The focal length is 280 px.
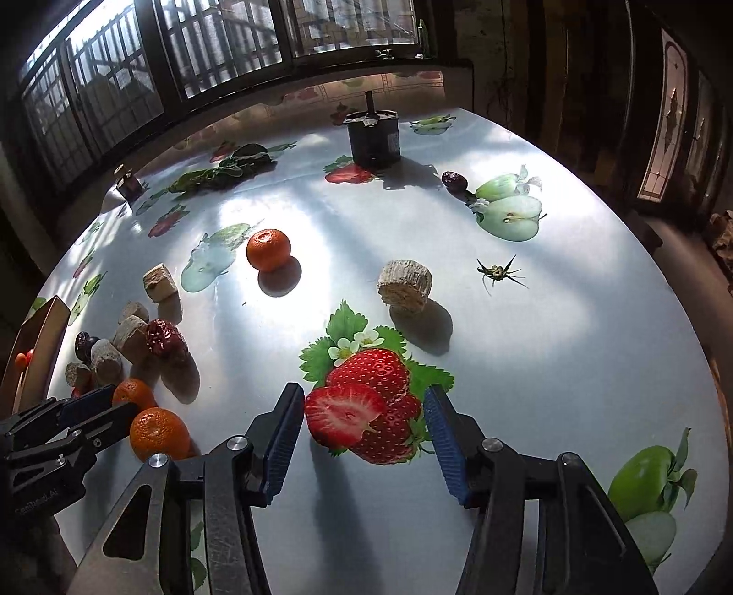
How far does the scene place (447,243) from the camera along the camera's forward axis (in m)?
0.193

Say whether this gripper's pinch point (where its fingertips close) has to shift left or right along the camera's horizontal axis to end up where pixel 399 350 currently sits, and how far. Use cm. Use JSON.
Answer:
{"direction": "right", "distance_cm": 1.9}

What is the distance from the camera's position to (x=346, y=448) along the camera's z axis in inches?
4.69

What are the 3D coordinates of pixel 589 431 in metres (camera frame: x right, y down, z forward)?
(0.114, 0.058, 0.097)

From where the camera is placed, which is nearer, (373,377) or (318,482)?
(318,482)

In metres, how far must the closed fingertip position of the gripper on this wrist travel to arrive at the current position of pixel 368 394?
0.006

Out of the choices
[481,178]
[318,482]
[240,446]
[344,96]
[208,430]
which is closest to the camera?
[240,446]

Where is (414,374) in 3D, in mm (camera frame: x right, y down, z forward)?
(26, 29, 137)

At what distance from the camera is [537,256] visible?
166 millimetres

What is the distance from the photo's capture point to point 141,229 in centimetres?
32.4

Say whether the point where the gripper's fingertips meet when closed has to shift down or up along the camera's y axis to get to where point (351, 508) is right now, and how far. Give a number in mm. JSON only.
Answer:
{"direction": "down", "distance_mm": 47}

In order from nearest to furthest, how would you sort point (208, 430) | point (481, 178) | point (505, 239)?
point (208, 430) → point (505, 239) → point (481, 178)

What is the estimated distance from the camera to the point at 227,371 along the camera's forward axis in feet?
0.503

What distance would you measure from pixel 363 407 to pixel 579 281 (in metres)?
0.155

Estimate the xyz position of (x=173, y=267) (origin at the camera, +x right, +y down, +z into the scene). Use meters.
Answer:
(-0.188, -0.049, 0.233)

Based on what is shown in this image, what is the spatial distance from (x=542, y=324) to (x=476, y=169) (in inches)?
7.63

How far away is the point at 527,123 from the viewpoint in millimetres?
879

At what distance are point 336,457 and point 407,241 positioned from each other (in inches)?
5.97

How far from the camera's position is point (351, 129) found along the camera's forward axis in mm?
264

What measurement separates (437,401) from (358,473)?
0.162 ft

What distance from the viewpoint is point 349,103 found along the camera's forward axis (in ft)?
1.438

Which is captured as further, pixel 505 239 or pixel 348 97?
pixel 348 97

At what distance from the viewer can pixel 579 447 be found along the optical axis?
0.311ft

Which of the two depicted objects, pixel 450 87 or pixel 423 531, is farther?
pixel 450 87

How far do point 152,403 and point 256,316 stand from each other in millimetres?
95

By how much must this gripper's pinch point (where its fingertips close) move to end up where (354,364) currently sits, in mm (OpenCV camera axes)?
(-5, -11, 16)

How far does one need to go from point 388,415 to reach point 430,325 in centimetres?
5.5
